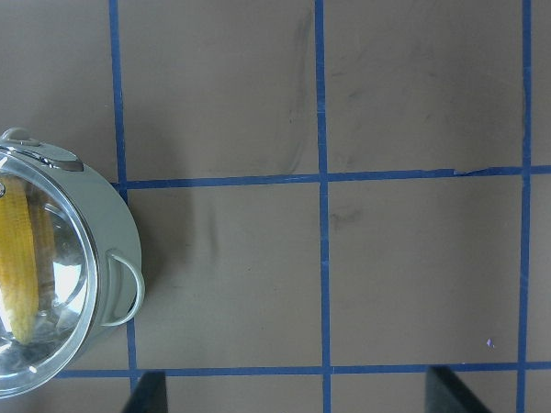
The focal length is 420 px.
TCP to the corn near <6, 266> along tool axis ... 27.9 centimeters
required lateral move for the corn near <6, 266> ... Left
